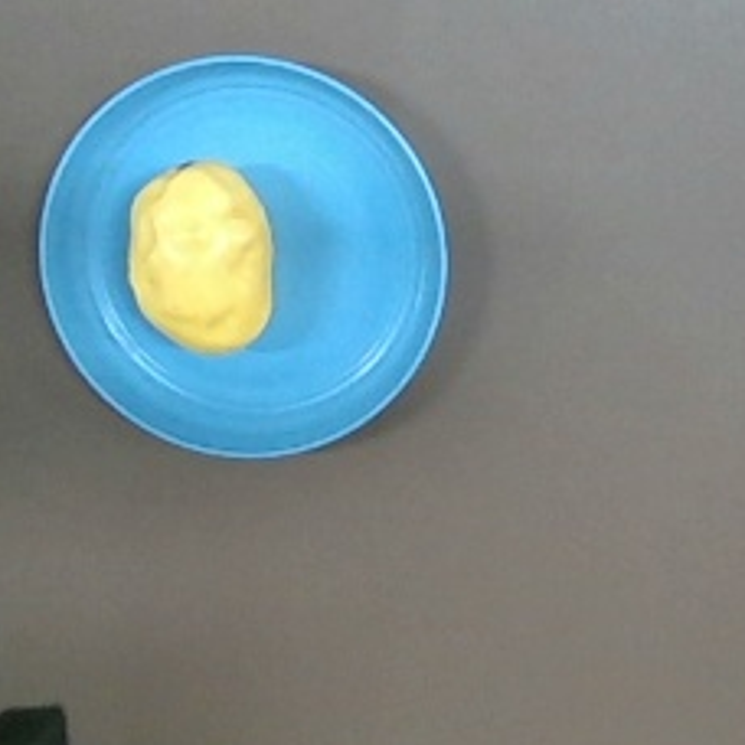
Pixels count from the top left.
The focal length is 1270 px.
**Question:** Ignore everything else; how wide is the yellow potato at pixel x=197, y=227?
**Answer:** Roughly 6.4 cm.

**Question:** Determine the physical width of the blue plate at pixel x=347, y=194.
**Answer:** That'd be about 19.7 cm.

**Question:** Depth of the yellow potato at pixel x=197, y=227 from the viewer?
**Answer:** Estimated at 57.6 cm.

